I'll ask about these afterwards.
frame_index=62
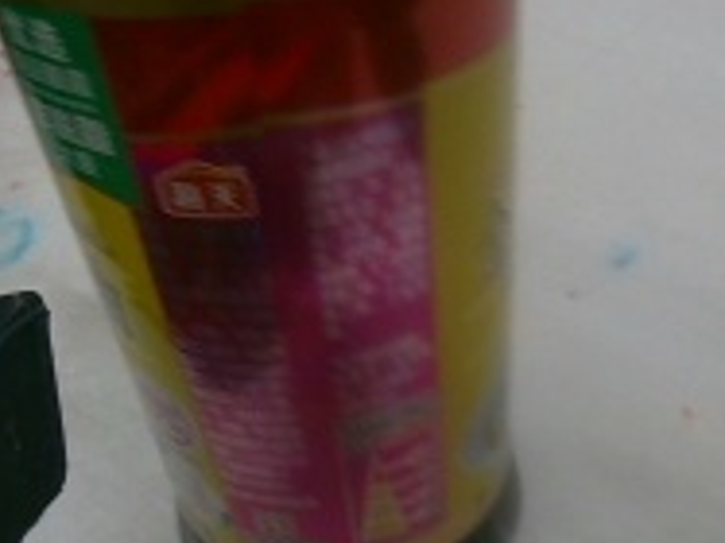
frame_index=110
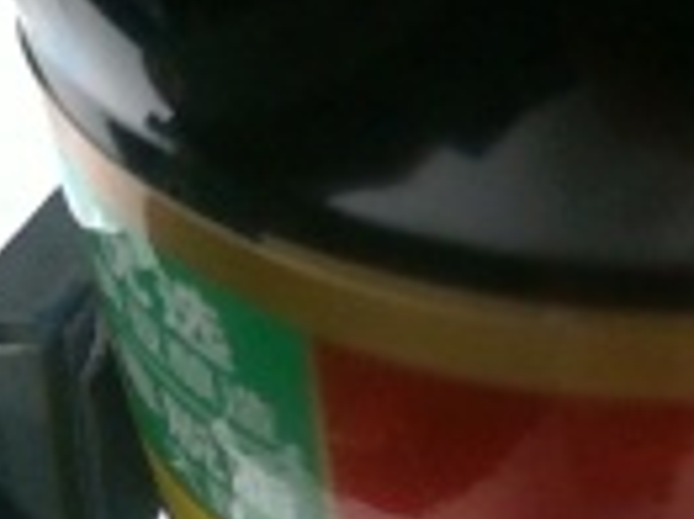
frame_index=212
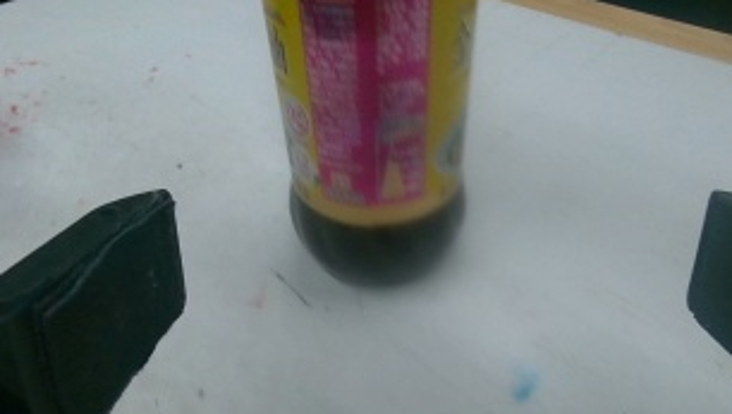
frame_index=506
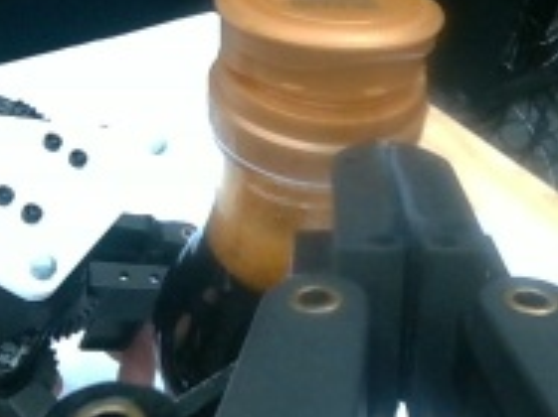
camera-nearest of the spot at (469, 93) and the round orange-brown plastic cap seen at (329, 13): the round orange-brown plastic cap seen at (329, 13)
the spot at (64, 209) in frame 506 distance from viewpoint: 5.8 inches
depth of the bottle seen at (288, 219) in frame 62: 3.5 inches
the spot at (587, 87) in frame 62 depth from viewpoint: 12.8 inches
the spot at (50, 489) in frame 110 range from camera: 3.0 inches
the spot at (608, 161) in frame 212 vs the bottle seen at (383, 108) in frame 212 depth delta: 4.0 inches
